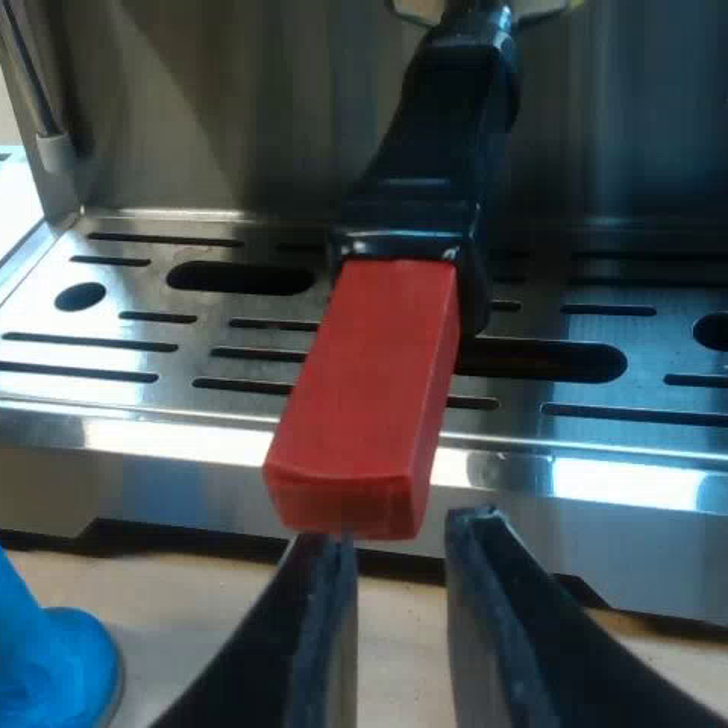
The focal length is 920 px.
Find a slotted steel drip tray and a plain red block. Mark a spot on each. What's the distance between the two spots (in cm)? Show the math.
Slotted steel drip tray: at (649, 375), depth ≈ 26.7 cm
Plain red block: at (354, 448), depth ≈ 12.6 cm
Difference in the image plane ≈ 8.2 cm
Depth difference = 26.7 − 12.6 = 14.1 cm
Total distance = √(difference in the image plane² + depth difference²) = √(8.2² + 14.1²) = 16.3 cm
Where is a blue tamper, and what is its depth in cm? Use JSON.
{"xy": [34, 666], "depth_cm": 25.4}
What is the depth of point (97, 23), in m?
0.331
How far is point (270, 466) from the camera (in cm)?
12.6
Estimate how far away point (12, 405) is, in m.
0.297
